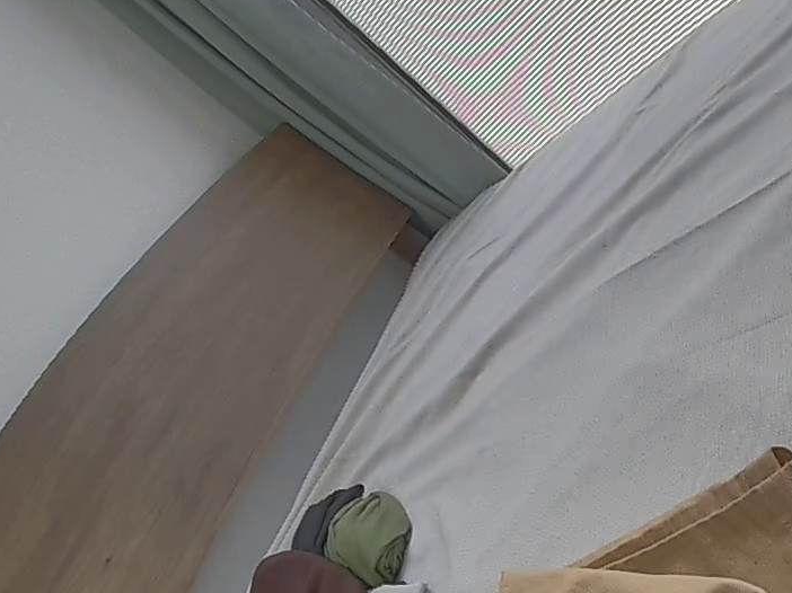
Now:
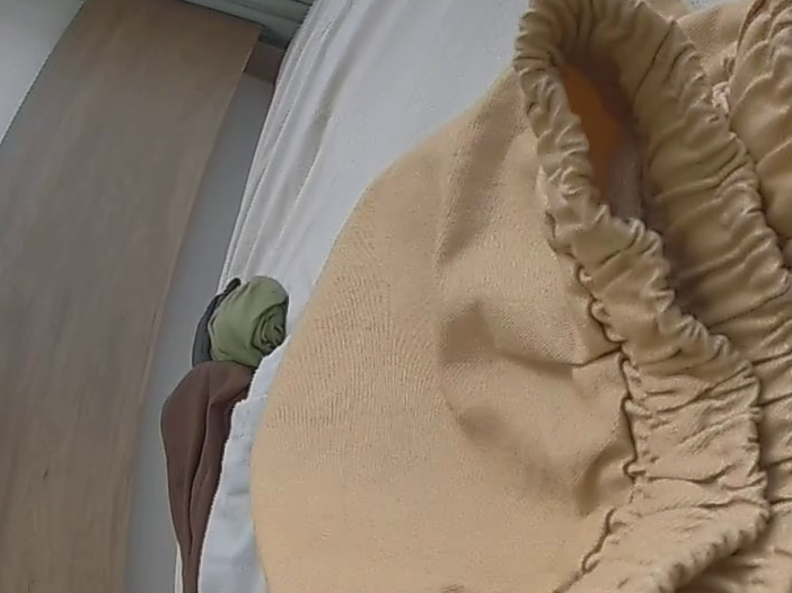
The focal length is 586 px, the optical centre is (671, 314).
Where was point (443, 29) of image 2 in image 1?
[620, 388]
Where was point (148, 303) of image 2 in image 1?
[247, 441]
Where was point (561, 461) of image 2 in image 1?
out of view
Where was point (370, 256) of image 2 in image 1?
out of view
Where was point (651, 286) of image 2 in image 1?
out of view
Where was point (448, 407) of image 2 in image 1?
out of view
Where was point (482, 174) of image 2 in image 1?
out of view
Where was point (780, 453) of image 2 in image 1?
out of view
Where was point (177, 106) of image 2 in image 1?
[321, 266]
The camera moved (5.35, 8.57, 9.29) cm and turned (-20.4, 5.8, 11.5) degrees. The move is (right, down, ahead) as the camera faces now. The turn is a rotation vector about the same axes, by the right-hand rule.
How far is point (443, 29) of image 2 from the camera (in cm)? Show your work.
Match in image 1: (620, 388)
Lens distortion: too large to triangulate
Estimated depth: about 31.7 cm
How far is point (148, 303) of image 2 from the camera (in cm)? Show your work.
Match in image 1: (247, 441)
Lens distortion: too large to triangulate
Estimated depth: about 77.4 cm
